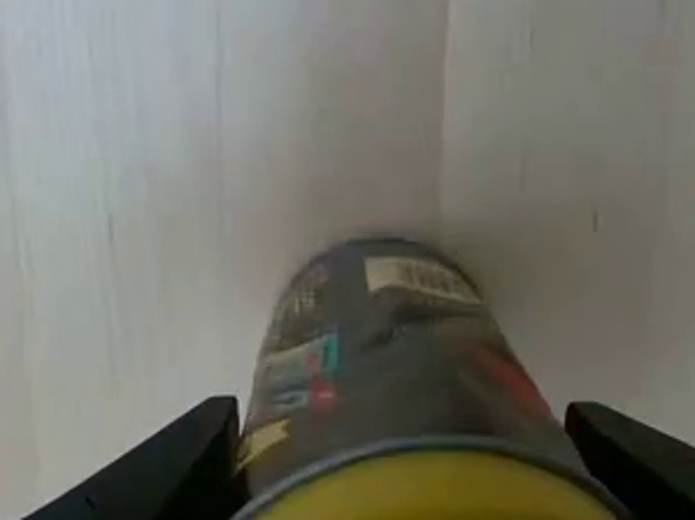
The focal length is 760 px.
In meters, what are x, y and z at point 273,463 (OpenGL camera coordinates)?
(-0.008, -0.021, -0.077)

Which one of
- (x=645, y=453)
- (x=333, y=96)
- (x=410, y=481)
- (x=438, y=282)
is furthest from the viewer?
(x=333, y=96)

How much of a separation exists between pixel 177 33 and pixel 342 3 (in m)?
0.034

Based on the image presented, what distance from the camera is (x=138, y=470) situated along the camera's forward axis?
7.8 cm

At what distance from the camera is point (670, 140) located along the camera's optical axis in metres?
0.161

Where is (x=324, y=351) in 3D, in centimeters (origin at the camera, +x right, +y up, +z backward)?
(-0.3, -1.3, -10.3)

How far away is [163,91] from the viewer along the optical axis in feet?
0.519

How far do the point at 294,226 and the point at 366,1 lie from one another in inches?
1.90

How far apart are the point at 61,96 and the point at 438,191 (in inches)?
3.23

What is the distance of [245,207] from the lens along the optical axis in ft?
0.536

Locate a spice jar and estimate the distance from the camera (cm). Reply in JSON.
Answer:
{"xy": [405, 458], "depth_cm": 6.8}

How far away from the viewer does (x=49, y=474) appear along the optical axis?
17.6 centimetres

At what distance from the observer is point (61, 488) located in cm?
17.7

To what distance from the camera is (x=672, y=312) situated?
16.9cm

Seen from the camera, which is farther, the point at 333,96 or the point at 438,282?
the point at 333,96

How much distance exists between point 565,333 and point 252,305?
70 millimetres

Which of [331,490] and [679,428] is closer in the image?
[331,490]

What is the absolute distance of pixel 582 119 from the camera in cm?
16.0
